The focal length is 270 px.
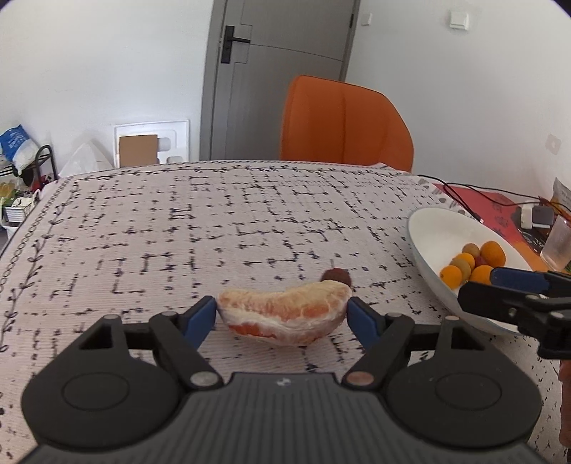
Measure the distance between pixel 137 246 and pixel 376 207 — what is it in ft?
0.99

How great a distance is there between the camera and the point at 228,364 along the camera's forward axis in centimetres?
15.4

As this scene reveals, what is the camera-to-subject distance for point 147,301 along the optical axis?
17.7 cm

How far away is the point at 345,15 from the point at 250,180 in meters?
1.65

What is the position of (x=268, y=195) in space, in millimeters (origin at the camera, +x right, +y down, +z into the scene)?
(-18, -54, 331)

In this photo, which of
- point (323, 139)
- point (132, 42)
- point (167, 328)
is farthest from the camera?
point (132, 42)

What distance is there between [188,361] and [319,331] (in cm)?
8.5

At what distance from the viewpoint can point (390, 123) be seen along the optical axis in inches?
29.60

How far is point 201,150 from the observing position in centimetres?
152.3

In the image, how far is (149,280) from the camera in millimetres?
192

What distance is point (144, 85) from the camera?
3.849ft

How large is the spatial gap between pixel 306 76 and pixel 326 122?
0.15m

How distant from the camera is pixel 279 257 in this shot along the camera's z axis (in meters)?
0.24

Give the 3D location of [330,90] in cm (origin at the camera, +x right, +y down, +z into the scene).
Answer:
(13.8, -42.9, 67.9)

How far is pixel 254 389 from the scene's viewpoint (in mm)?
55

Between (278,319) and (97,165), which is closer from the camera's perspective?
(278,319)

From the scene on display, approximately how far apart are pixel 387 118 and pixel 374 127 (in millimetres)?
60

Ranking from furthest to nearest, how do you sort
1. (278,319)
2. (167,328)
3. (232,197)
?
(232,197)
(278,319)
(167,328)

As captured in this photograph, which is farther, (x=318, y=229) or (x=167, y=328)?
(x=318, y=229)

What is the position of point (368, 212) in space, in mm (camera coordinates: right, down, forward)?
(111, -34, 336)

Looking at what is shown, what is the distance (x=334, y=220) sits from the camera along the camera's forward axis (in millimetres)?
307

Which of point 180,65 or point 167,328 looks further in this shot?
point 180,65

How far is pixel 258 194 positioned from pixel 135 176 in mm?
187
